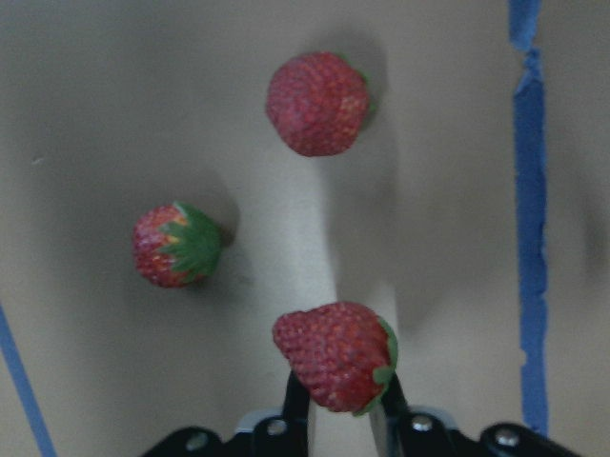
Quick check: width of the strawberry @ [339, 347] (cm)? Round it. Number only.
3
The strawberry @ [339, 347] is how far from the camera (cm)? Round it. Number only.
12
